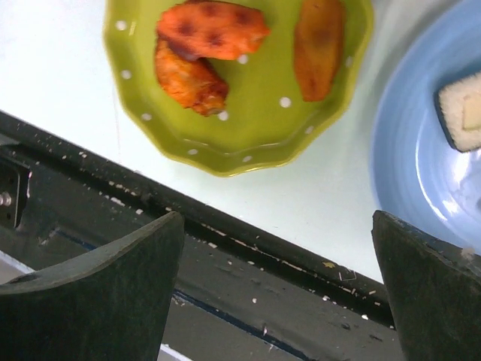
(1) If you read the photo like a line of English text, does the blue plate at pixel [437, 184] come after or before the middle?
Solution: After.
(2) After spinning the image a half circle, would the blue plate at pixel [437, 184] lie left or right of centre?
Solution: Left.
